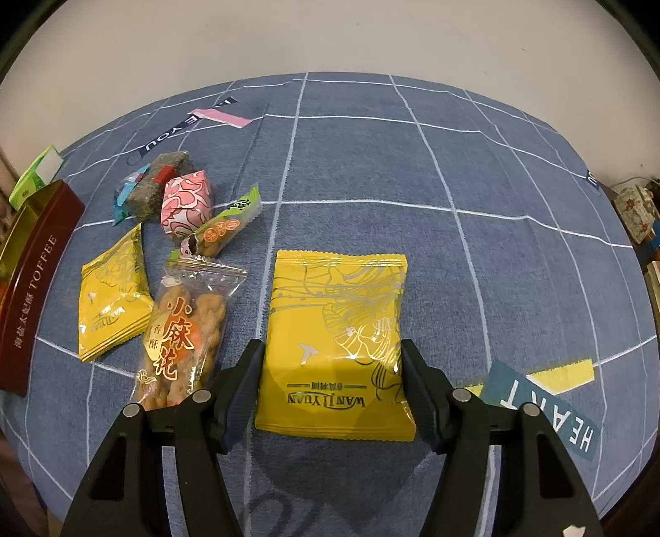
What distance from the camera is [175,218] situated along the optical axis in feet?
0.454

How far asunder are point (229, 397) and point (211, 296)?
64 millimetres

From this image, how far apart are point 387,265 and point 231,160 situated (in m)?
0.163

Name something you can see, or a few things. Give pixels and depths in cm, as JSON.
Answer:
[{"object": "smaller yellow packet", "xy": [111, 305], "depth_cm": 11.5}, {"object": "green-and-orange candy", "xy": [223, 226], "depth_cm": 13.2}, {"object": "dark bar", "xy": [165, 180], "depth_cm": 15.8}, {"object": "pink wrapped sweet", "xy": [186, 203], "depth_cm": 14.2}, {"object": "large yellow Wanliyuan packet", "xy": [336, 313], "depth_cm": 11.7}]

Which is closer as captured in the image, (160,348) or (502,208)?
(160,348)

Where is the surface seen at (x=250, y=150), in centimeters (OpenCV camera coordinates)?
(-7.1, -10.6, 20.5)

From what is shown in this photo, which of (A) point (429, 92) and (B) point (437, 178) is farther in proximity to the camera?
(A) point (429, 92)

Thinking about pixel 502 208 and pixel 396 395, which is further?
pixel 502 208

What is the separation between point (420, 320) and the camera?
129mm

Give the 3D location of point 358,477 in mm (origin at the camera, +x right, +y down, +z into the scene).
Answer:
(13, 96, 90)

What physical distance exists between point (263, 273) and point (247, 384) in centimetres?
7.1

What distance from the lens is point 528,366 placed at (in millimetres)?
112

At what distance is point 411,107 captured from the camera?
0.253 metres

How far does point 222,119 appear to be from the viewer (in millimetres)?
241

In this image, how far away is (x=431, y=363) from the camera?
11.8cm

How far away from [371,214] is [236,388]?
0.131 meters

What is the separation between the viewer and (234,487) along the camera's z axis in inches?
3.33

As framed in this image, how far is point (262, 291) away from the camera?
13.9 cm
